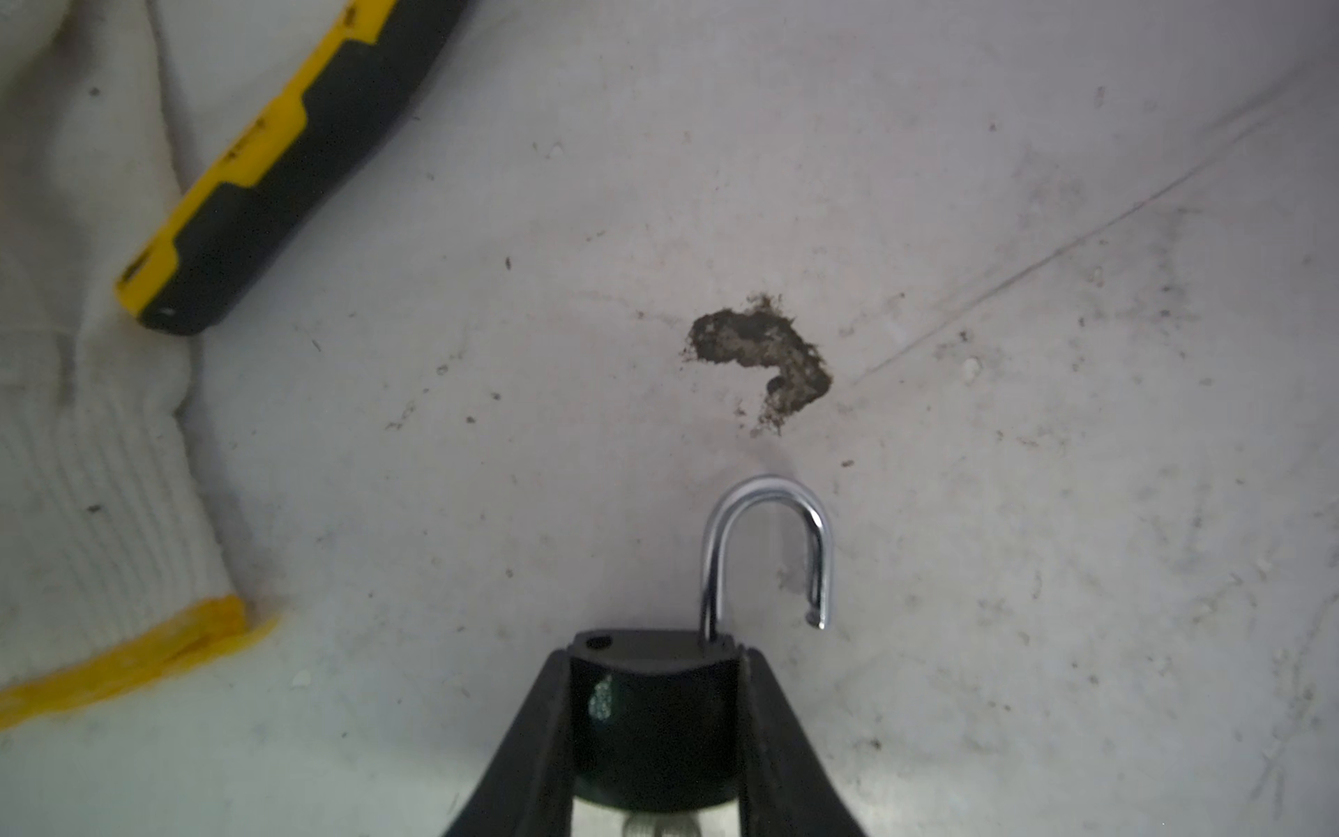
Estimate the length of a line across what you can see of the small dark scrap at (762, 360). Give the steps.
Physical span ≈ 2.8 cm
Endpoints: (715, 312), (805, 405)
Apparent span = √((805 − 715)² + (405 − 312)²) = 129 px
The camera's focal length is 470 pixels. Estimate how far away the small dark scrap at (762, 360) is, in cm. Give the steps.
Depth = focal length × physical span ÷ apparent span = 470 × 2.8 ÷ 129 = 10.2 cm
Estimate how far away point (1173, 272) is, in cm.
10.2
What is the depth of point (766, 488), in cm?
10.2
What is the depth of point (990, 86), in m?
0.10
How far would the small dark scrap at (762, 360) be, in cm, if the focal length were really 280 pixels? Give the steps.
Depth = focal length × physical span ÷ apparent span = 280 × 2.8 ÷ 129 = 6.1 cm
